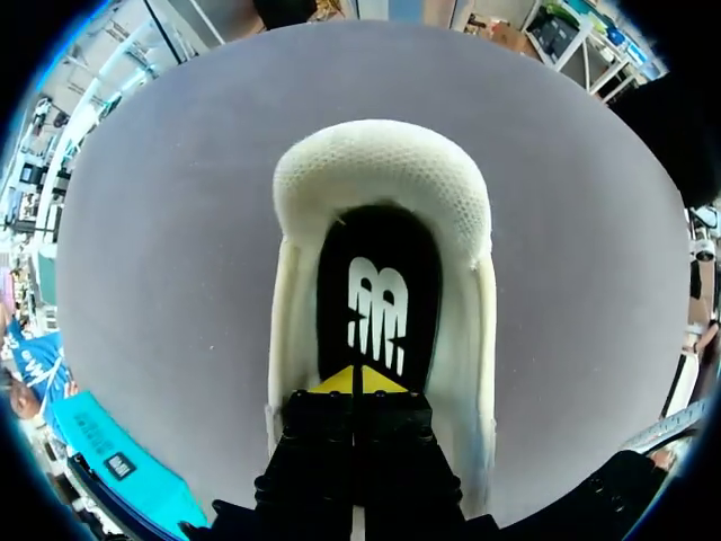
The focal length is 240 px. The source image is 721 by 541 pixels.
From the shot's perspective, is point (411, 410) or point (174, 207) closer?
point (411, 410)

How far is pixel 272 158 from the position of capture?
0.16 m

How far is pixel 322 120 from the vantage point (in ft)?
0.52

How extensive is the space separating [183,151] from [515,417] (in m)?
0.40

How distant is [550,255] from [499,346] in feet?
0.27

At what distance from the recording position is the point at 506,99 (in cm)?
14.5

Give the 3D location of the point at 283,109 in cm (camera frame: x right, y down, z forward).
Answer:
(-6.4, -14.3, 16.1)

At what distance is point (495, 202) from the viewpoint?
14.7cm

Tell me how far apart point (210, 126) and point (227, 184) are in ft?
0.27

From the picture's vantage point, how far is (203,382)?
16.8 centimetres

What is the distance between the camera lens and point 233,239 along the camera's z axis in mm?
163

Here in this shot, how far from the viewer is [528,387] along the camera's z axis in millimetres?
144

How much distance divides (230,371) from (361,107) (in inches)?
9.38

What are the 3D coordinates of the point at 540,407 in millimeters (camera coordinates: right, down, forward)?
(163, 118, 142)

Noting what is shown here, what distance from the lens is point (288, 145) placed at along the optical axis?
0.525 feet

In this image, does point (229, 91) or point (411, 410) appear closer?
point (411, 410)
